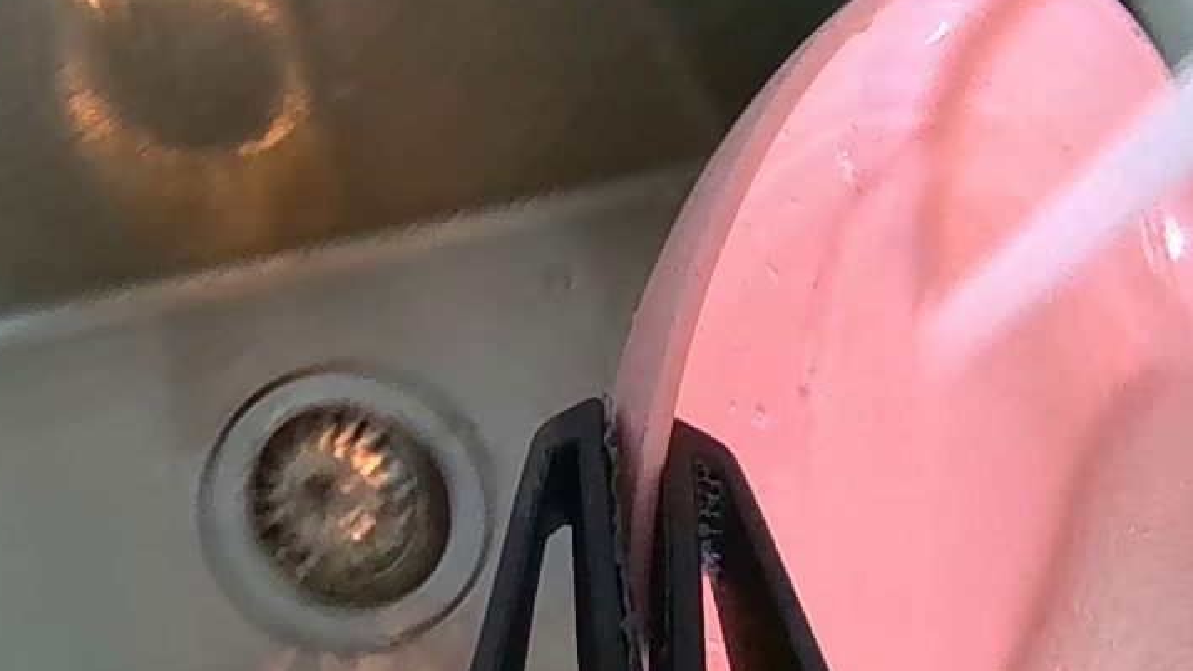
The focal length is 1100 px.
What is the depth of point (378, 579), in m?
0.44
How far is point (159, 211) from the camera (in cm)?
39.7
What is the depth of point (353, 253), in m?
0.48
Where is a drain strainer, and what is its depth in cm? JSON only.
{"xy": [343, 499], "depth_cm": 44.7}
